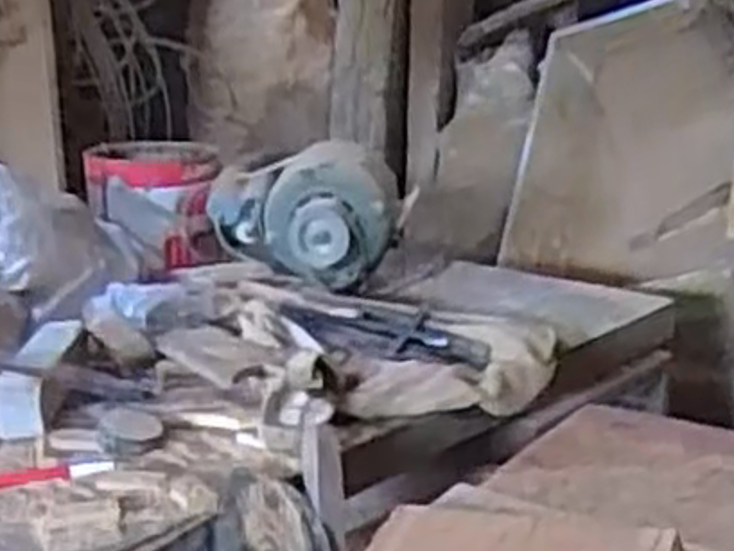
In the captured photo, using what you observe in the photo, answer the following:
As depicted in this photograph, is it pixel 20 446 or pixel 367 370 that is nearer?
pixel 20 446

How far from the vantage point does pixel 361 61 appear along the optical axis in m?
2.393

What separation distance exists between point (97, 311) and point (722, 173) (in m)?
1.027

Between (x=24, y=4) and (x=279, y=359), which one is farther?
(x=24, y=4)

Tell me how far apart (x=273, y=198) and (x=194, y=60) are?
1.010 metres

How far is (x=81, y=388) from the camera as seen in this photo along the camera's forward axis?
3.899 feet

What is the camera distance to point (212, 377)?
121.4 cm

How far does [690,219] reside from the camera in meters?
1.946

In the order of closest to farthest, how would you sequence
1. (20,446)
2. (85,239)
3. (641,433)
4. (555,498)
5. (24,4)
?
(555,498) < (641,433) < (20,446) < (85,239) < (24,4)

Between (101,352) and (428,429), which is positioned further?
(101,352)

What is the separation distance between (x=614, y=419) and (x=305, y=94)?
161.1 cm

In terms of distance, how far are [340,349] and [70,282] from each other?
1.078ft

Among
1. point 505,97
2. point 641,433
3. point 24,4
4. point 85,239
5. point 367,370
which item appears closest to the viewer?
point 641,433

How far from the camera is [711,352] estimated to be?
185.7 centimetres

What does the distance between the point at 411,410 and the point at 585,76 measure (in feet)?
3.583

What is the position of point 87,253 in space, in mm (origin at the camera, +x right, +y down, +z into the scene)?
(-322, -25, 1446)

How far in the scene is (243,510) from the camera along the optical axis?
99.7 cm

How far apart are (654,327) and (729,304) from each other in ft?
1.094

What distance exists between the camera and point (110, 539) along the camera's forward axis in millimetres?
951

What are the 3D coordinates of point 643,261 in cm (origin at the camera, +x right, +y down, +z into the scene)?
(45.3, -2.4, 200.7)

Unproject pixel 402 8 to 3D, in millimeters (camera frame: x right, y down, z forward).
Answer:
(65, -484, 2244)

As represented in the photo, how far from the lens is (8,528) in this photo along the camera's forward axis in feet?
3.194

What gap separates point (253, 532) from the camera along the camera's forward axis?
0.991 m
